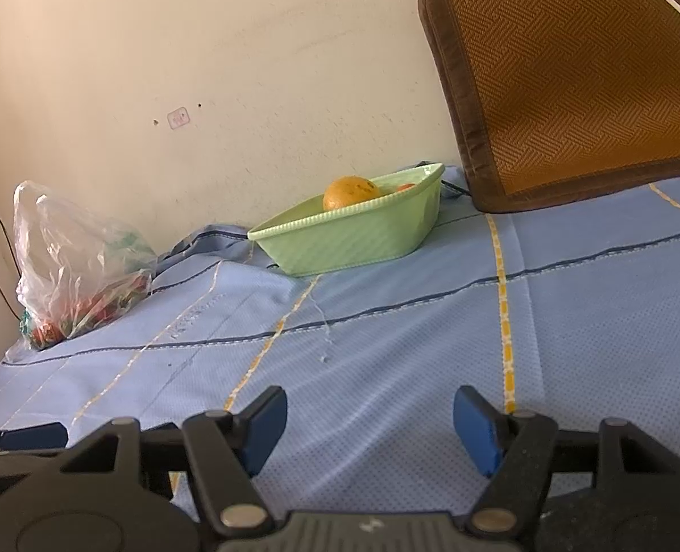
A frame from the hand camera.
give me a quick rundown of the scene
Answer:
A green basket with orange fruit sits on a blue striped cloth against a pale wall. A clear plastic bag with something red and green in it is on the left, and a brown mat with a dark border leans at the upper right. Black gripper parts with blue pads show along the bottom.
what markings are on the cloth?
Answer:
It has dark blue and yellow stripes that cross each other.
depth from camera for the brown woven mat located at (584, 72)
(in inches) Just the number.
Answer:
15.5
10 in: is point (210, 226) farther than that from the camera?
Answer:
yes
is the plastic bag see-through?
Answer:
yes, mostly clear
